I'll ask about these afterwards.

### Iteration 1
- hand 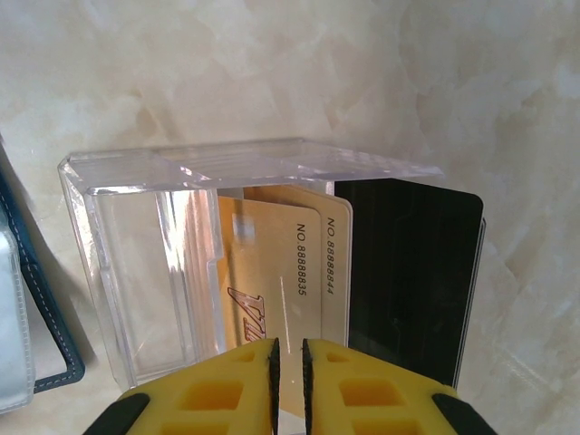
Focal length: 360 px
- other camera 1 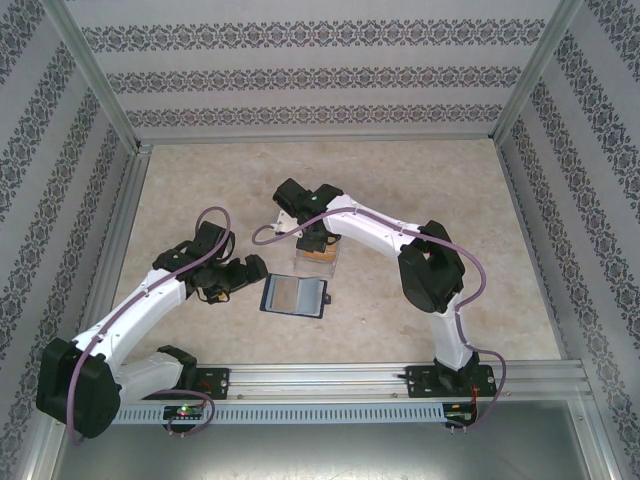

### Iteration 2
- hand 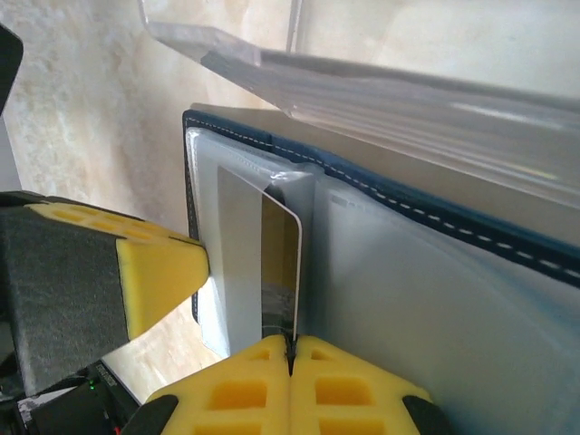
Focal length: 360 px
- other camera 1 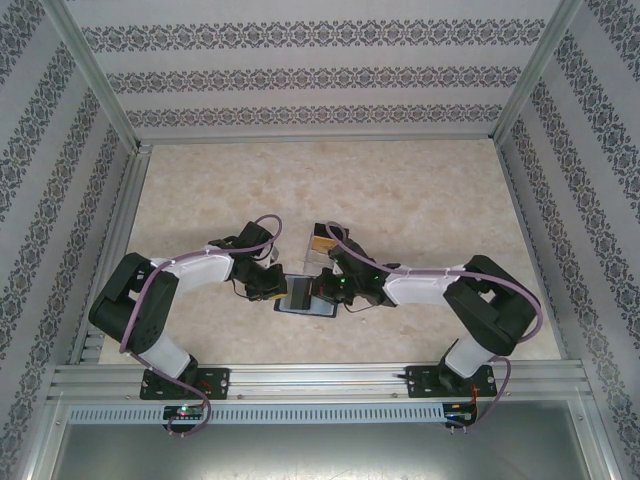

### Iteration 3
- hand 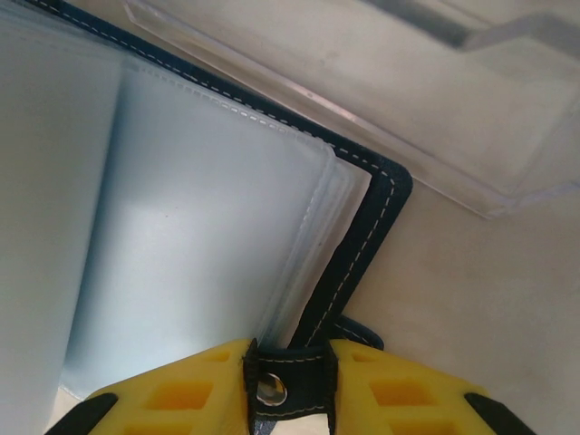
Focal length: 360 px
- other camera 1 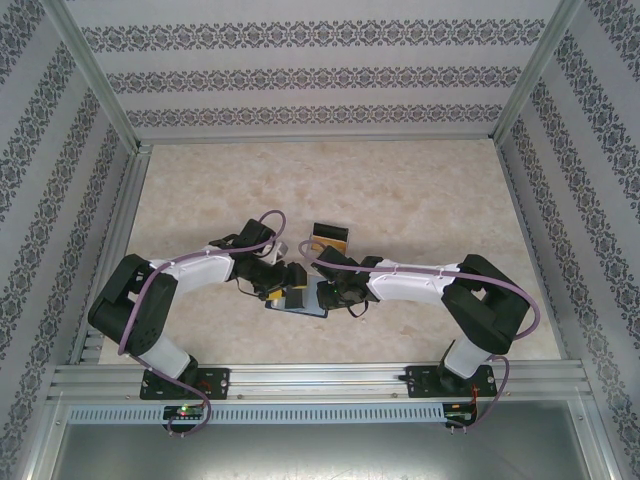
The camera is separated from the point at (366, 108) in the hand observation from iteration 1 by 15.8 centimetres.
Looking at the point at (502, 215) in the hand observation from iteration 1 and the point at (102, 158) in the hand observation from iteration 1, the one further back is the point at (502, 215) in the hand observation from iteration 1.
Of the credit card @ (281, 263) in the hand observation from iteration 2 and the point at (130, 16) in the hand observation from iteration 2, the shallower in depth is the credit card @ (281, 263) in the hand observation from iteration 2.
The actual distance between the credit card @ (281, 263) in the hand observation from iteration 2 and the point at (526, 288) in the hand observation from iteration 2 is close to 5.7 centimetres.
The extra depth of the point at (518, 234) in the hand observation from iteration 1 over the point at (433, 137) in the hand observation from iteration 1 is 4.0 centimetres.
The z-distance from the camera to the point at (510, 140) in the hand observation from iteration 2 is 6.9 centimetres.
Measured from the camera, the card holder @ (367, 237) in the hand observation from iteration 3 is 8.4 centimetres away.
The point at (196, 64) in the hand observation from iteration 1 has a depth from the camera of 13.2 centimetres.
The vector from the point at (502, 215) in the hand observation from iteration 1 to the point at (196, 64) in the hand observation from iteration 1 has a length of 18.2 centimetres.
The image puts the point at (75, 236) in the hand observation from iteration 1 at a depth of 14.0 centimetres.
